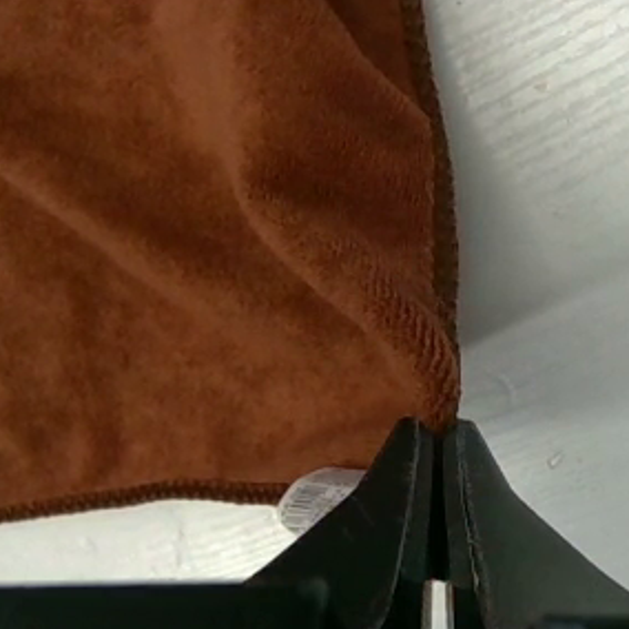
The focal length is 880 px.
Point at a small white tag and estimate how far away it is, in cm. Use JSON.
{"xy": [300, 499], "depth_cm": 21.7}
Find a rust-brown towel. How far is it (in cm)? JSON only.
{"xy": [87, 224], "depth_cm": 21.9}
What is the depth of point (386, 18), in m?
0.200
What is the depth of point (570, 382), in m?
0.212
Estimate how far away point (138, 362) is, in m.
0.234
